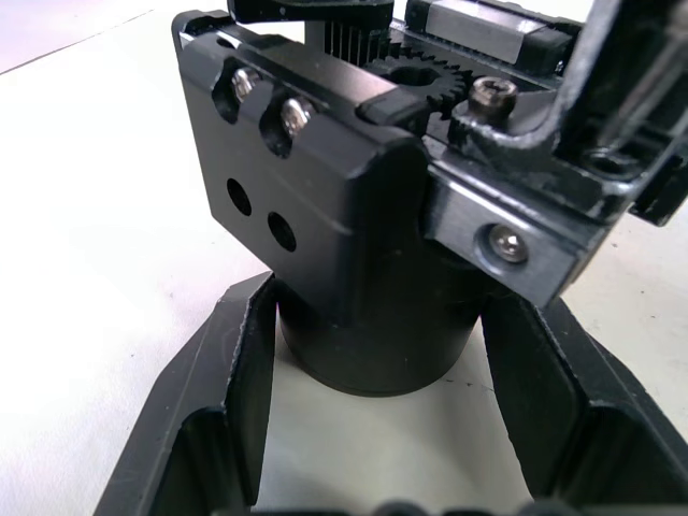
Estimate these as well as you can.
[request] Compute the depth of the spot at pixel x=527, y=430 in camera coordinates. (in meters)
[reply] Its depth is about 0.070 meters.
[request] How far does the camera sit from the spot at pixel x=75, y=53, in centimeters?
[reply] I'd say 21.1 centimeters.
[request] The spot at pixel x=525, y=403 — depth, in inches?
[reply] Depth: 2.8 inches.
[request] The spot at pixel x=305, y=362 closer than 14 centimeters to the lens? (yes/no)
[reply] yes
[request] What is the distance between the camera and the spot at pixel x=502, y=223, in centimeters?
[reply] About 5.3 centimeters.
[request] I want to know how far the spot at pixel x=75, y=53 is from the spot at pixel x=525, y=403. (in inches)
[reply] I'd say 9.8 inches.
